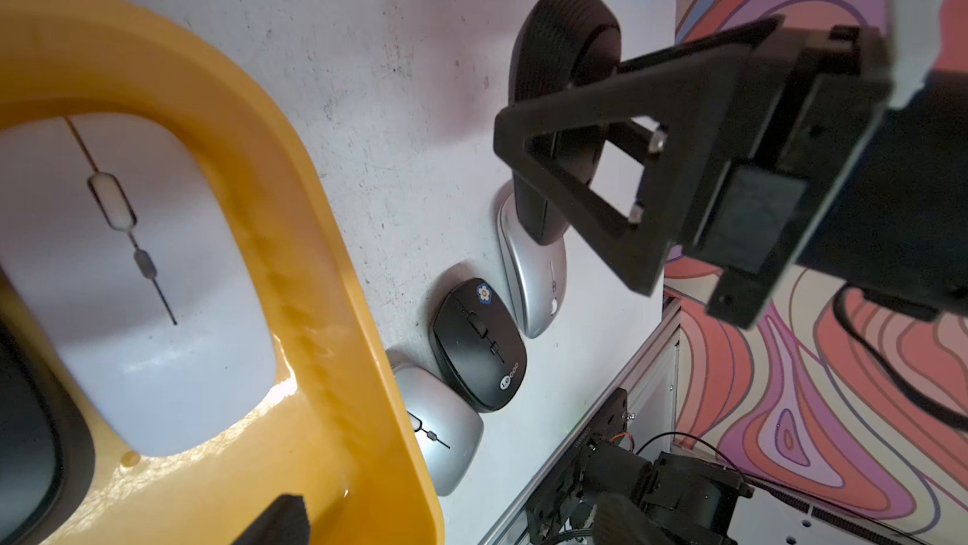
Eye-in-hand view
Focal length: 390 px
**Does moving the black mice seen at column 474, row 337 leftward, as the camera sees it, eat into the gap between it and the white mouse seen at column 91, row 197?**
yes

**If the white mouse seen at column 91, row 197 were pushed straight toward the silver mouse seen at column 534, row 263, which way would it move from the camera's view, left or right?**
right

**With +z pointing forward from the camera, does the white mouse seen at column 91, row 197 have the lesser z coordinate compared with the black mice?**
yes

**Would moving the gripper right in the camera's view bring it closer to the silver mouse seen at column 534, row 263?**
yes

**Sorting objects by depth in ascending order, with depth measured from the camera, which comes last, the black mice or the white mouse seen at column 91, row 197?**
the black mice

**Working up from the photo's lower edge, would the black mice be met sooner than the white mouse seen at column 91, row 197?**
yes

